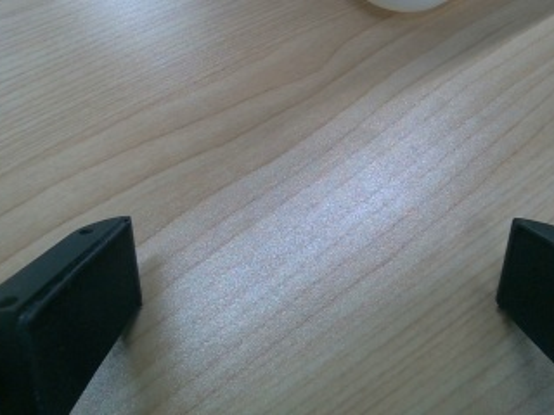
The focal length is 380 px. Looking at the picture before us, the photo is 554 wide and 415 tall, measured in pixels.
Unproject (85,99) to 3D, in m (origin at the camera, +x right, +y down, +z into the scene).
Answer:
(-0.066, -0.037, 0.131)

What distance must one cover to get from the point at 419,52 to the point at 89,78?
0.120 m

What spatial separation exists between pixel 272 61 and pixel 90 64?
66 mm

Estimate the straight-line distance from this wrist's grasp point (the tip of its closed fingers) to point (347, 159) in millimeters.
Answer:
25

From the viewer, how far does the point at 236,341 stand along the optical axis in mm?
95

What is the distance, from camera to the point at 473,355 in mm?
91

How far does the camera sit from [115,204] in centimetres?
11.2

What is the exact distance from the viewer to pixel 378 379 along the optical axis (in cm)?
9.0

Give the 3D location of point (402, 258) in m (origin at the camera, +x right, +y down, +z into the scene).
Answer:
(0.035, 0.014, 0.103)

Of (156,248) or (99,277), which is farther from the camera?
(156,248)

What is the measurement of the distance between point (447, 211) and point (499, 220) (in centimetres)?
1.5

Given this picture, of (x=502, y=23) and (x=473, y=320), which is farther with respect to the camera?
(x=502, y=23)

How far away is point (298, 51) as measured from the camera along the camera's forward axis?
0.138m

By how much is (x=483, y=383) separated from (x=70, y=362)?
0.294 feet

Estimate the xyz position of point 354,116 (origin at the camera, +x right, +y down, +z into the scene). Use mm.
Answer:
(26, -30, 124)

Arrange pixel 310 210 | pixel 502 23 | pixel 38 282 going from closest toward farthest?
pixel 38 282, pixel 310 210, pixel 502 23

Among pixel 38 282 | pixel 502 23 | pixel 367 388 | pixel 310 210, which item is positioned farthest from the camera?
pixel 502 23

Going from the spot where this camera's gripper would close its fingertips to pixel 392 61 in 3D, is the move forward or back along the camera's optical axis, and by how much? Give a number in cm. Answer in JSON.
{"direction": "forward", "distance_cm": 2.2}

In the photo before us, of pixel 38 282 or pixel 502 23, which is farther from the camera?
pixel 502 23

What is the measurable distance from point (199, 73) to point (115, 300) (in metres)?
0.088

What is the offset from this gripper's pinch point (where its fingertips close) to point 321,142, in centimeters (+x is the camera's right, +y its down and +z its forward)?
(0.2, -2.8, 0.7)

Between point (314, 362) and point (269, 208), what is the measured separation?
0.044 metres

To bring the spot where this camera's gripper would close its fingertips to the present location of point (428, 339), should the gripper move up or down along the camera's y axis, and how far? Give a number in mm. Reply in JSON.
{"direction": "down", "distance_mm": 26}

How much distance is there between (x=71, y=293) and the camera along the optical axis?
2.53 inches

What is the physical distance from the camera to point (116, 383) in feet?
0.300

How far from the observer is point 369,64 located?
13.5cm

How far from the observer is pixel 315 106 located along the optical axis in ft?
0.416
